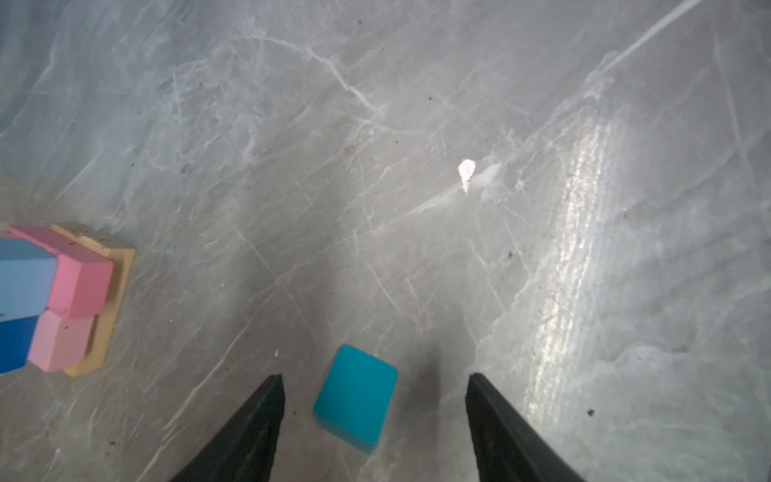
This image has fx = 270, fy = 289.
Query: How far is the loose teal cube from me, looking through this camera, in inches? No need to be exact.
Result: 5 inches
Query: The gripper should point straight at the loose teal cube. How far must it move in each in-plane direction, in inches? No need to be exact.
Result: left by 0 inches; down by 1 inch
